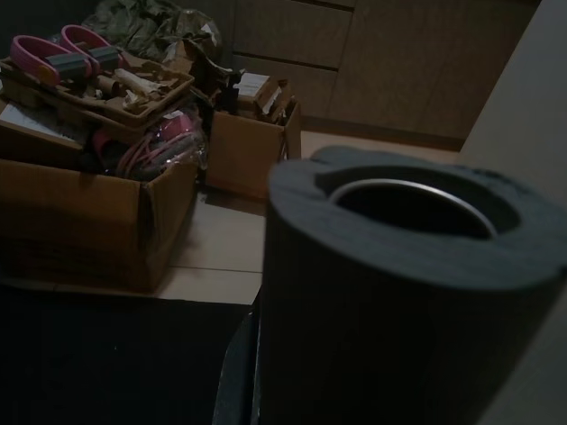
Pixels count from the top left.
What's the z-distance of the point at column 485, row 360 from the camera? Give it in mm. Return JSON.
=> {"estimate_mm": 62}
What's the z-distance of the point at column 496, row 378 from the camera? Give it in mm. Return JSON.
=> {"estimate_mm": 70}
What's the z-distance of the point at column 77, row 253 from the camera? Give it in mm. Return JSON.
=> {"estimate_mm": 760}
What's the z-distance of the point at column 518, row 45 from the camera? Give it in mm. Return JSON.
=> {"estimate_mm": 638}
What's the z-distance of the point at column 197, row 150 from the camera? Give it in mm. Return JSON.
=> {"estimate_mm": 806}
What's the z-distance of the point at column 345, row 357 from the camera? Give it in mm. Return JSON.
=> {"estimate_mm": 65}
